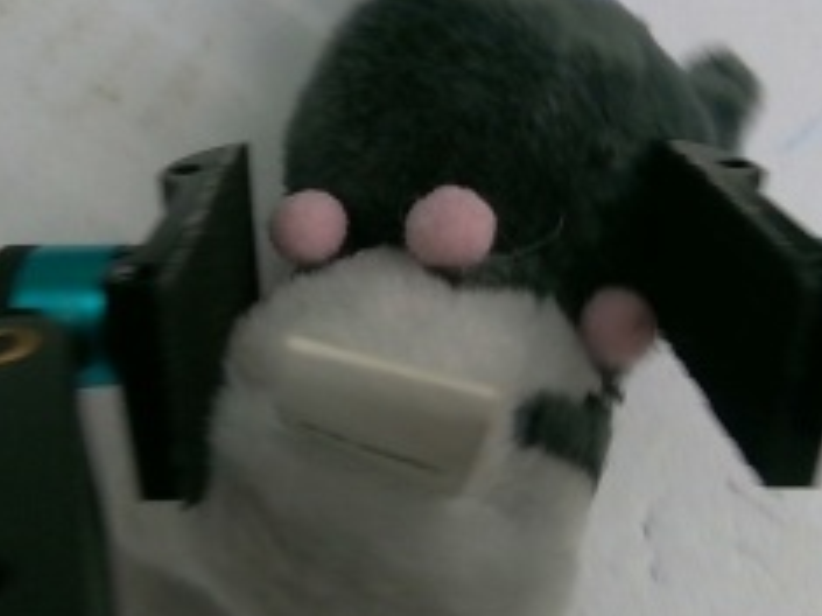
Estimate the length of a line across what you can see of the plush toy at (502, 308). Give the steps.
Actual size ≈ 4.7 cm
Edge pixels: (273, 222), (636, 359)
Apparent size = √((636 − 273)² + (359 − 222)²) = 388 px
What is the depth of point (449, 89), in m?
0.089
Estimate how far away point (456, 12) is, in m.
0.089
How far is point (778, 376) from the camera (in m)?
0.077
